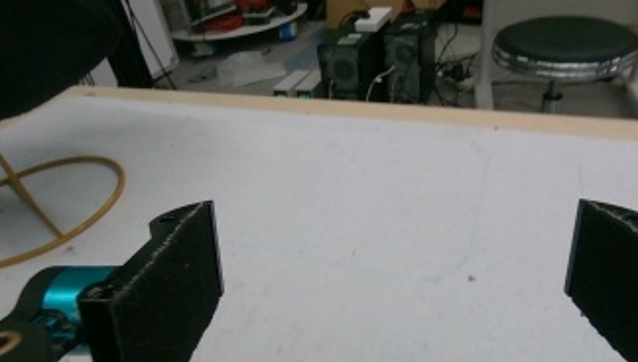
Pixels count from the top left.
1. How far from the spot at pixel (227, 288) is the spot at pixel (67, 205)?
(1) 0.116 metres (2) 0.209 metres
(2)
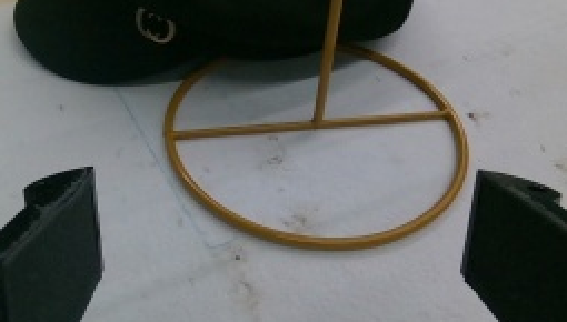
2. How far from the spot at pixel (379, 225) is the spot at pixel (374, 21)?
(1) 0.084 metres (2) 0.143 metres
(2)
